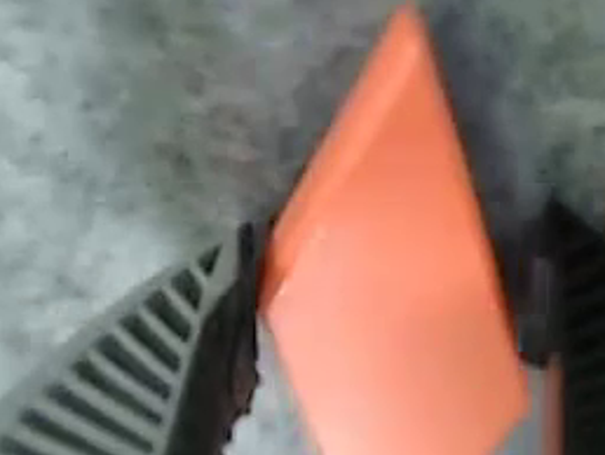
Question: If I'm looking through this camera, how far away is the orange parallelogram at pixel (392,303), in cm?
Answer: Approx. 10.6 centimetres

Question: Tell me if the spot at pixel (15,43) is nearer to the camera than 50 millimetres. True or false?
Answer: False

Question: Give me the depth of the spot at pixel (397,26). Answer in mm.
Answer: Approx. 96 millimetres

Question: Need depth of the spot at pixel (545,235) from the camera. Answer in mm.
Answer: Approx. 112 millimetres

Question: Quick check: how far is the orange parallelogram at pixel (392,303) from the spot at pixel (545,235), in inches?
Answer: Approx. 0.7 inches

